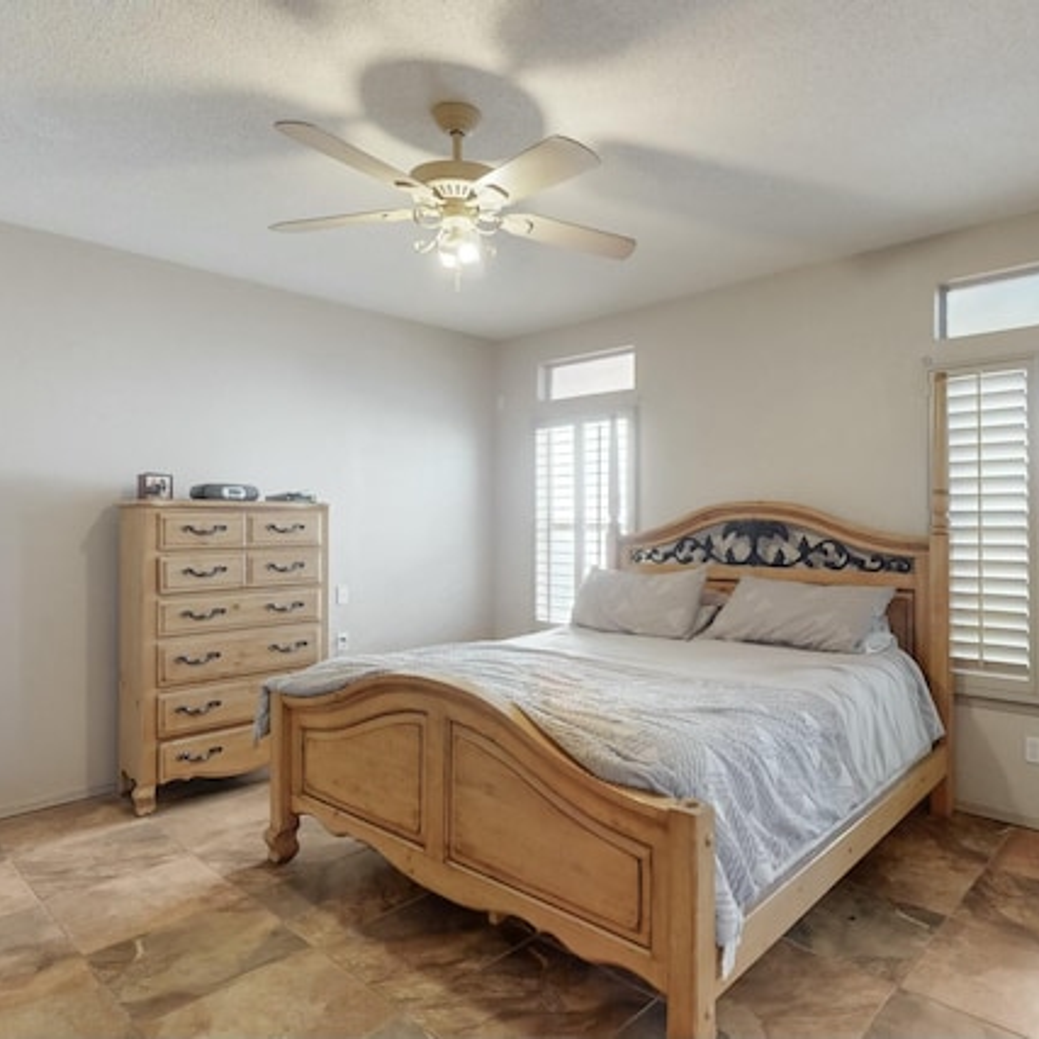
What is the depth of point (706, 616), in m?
4.123
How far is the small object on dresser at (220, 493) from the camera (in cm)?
391.6
